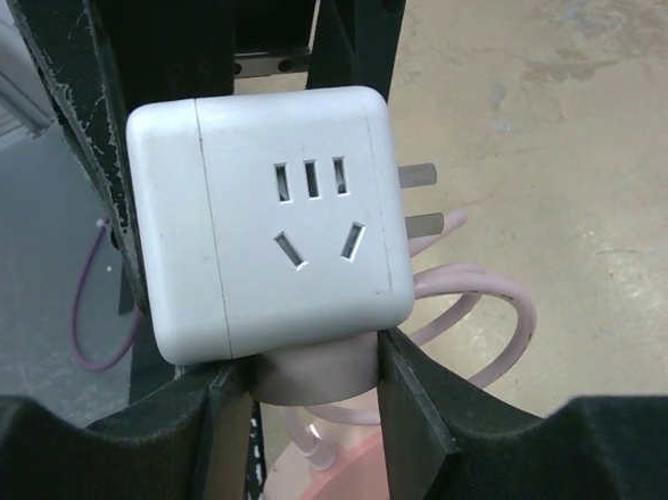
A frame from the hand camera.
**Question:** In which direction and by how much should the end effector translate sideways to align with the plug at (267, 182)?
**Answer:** Left: 0.9 cm.

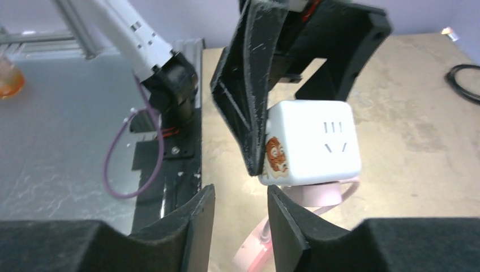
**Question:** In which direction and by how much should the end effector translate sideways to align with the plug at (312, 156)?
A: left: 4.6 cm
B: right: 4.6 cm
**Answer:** B

